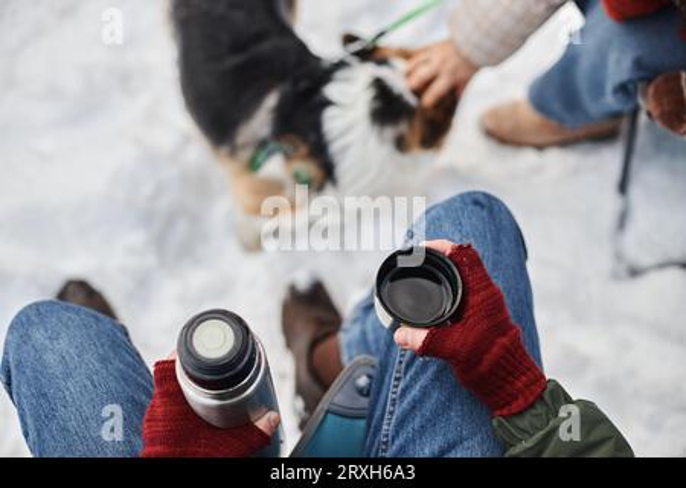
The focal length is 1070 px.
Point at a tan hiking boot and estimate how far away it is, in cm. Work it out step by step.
Pixel: (538, 127)
Endpoints: (482, 122), (616, 134)
Size in the image = √((616 - 482)² + (134 - 122)²) = 135 px
Actual size ≈ 23.2 cm
Depth = focal length × actual size / size in the image = 1070 × 23.2 / 135 = 183.9 cm
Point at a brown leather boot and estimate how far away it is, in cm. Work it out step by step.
Pixel: (307, 337)
Endpoints: (308, 417), (310, 287)
Size in the image = √((310 - 308)² + (417 - 287)²) = 130 px
Actual size ≈ 20.6 cm
Depth = focal length × actual size / size in the image = 1070 × 20.6 / 130 = 169.6 cm
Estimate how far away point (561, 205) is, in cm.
182.4
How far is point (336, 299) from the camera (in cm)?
177.5
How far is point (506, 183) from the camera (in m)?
1.848
